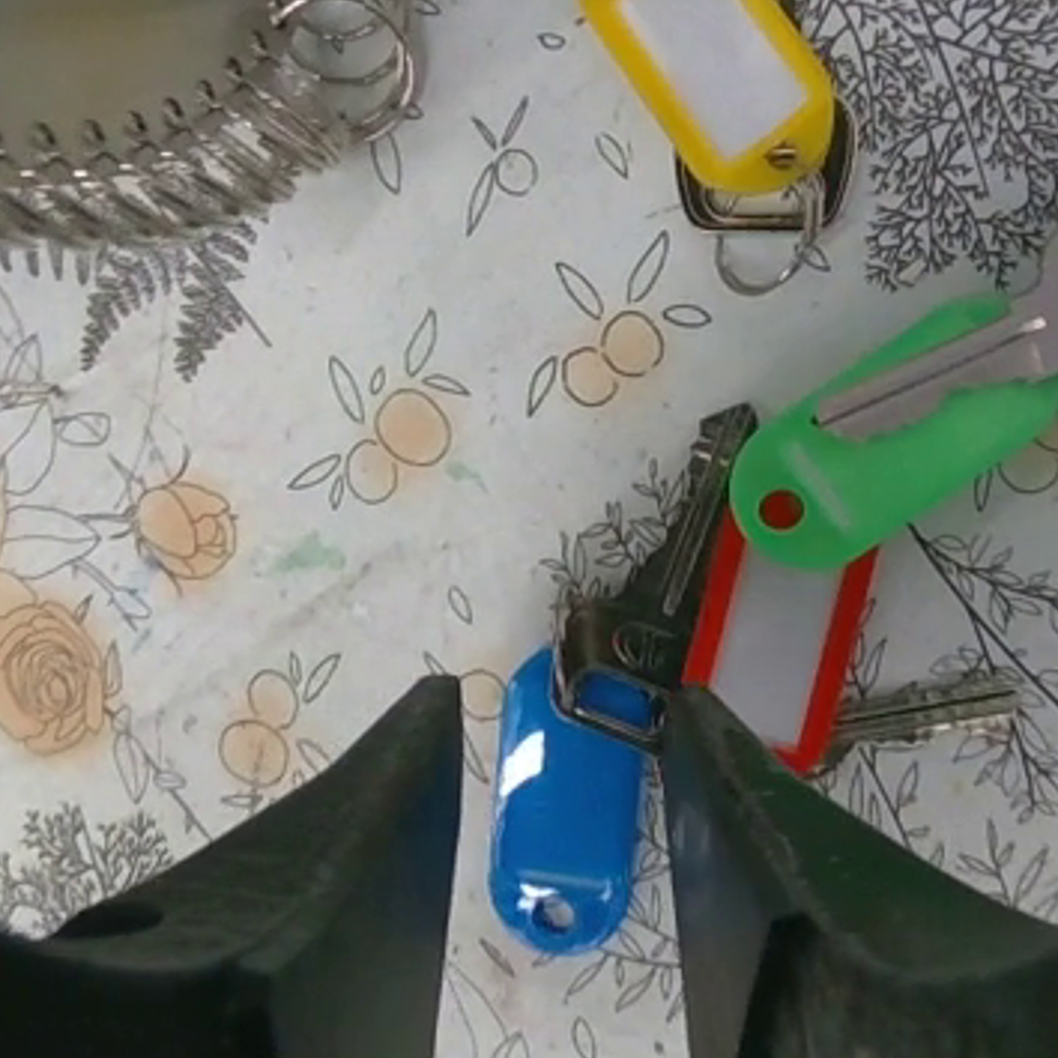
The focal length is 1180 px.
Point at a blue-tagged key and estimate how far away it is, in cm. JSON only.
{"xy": [587, 700], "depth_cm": 17.5}
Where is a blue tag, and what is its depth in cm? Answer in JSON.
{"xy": [566, 832], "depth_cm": 17.6}
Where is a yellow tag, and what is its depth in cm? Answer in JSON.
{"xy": [730, 79], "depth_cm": 15.9}
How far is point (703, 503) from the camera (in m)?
0.17
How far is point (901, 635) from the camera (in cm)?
16.5
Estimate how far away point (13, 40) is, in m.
0.12
